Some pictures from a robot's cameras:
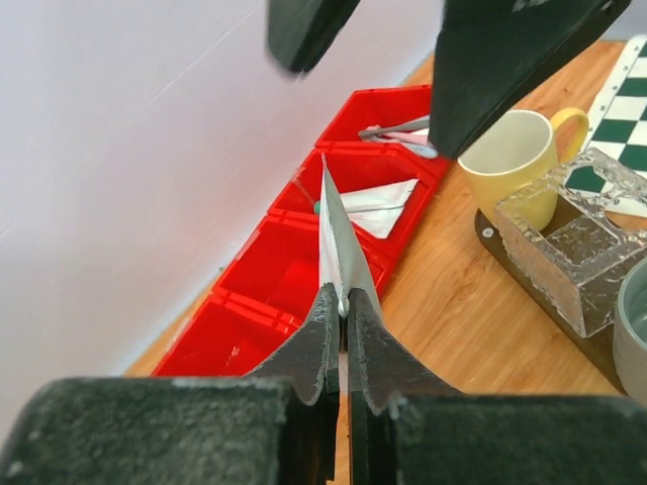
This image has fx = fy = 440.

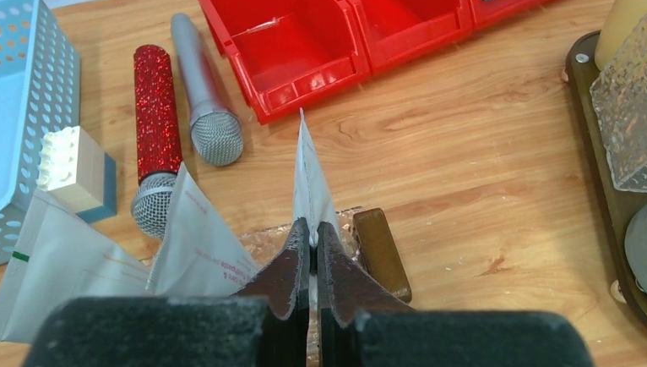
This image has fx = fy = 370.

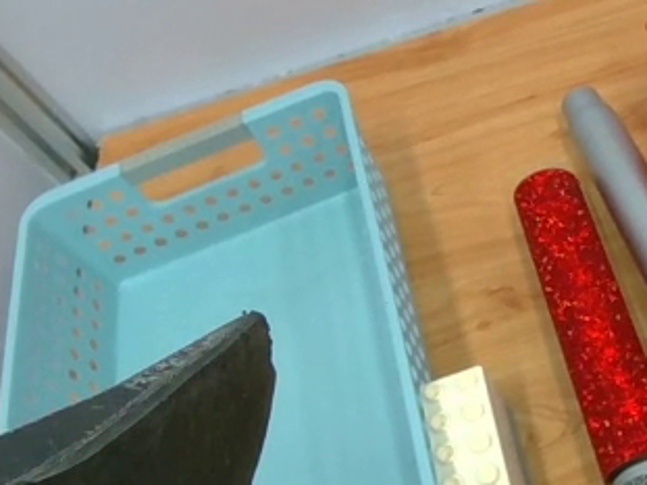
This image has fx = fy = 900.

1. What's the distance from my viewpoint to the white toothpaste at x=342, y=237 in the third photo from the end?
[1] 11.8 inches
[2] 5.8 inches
2
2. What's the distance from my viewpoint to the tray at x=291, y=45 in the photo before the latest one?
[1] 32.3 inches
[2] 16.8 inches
2
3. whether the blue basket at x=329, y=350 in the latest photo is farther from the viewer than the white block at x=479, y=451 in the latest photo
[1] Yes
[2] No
1
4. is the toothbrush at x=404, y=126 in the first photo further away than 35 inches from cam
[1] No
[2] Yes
1
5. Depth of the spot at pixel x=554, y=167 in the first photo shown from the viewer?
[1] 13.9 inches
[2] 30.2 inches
1
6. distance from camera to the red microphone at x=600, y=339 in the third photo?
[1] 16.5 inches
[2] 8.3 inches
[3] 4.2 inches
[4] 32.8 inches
1
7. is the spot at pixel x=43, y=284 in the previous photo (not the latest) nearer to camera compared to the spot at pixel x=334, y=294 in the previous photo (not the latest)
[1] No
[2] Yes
1
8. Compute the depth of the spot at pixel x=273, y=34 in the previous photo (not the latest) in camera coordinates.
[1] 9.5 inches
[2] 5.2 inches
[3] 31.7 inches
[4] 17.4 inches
4
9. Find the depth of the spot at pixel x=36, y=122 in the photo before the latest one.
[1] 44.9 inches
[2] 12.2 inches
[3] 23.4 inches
2
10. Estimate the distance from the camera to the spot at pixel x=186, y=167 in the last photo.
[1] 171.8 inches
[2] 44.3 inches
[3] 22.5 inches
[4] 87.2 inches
3
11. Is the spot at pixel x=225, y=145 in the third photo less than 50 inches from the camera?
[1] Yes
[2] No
1
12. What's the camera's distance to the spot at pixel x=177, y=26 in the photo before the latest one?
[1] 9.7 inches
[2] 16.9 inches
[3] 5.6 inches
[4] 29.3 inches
2
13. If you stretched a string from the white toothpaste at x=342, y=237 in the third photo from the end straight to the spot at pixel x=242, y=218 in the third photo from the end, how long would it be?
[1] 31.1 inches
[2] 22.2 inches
2
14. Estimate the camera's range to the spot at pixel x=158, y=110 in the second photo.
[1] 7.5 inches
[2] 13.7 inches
2
